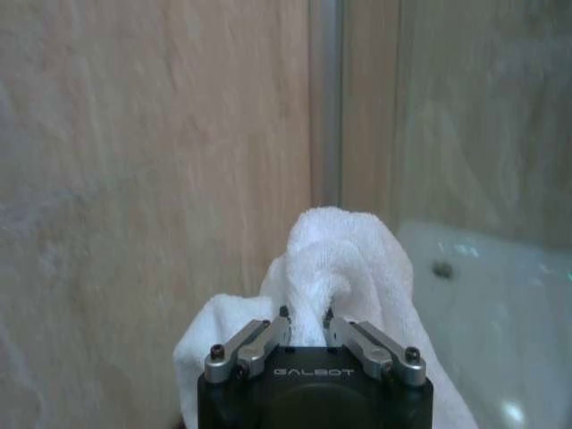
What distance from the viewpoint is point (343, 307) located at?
199mm

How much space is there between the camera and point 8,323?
0.19 metres

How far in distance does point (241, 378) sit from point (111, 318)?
0.615 ft

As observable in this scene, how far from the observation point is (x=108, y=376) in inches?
10.11

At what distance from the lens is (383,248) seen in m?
0.22

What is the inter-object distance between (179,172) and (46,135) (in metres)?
0.11

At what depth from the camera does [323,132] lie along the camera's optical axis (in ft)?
1.64

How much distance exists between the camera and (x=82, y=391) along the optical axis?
24.0cm

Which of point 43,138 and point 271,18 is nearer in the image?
point 43,138

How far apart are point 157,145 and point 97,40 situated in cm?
7.5

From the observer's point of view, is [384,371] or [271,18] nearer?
[384,371]

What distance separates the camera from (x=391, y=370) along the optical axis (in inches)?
4.95

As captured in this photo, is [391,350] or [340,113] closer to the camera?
[391,350]

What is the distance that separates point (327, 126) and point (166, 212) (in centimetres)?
30.0

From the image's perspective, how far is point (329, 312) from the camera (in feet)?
0.61

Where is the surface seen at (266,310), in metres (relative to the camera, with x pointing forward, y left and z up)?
(0.204, 0.016, -0.049)

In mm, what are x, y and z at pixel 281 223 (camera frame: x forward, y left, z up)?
(479, 13, -9)

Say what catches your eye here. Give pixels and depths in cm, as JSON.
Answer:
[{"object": "towel", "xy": [344, 254], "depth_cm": 19.9}]
